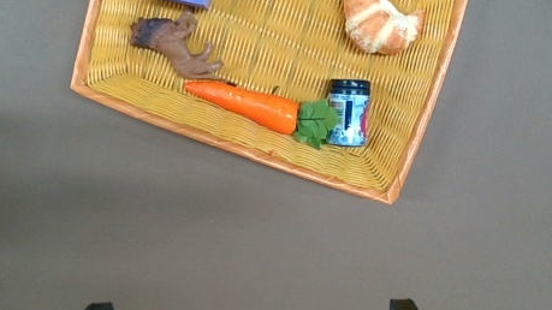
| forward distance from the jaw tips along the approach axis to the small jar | 15.3 inches |
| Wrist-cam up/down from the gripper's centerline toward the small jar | up |
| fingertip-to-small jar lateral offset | right: 3.4 inches |
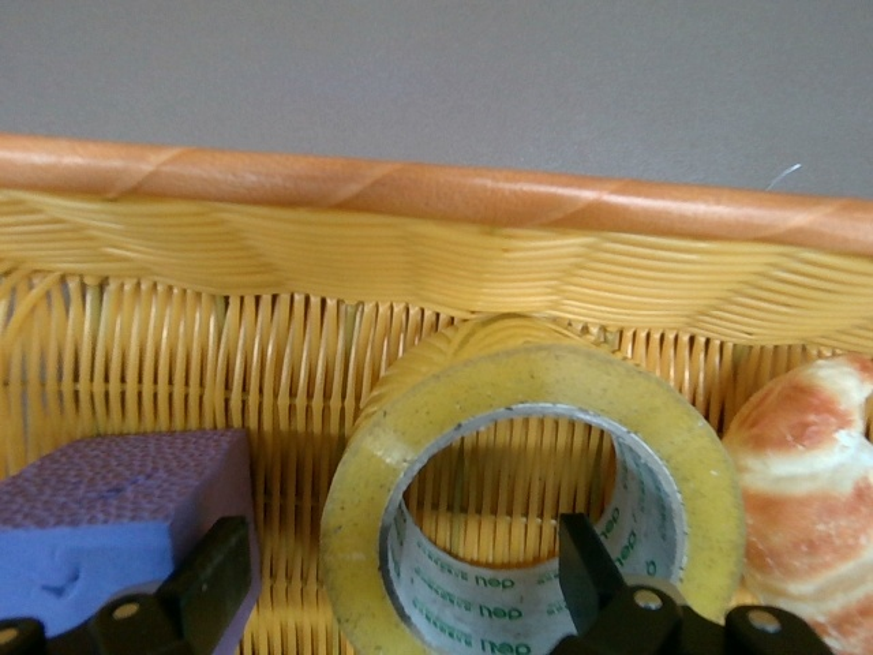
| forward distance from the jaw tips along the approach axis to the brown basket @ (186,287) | 0.6 inches |
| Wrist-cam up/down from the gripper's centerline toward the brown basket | up |
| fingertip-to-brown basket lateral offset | left: 2.8 inches |
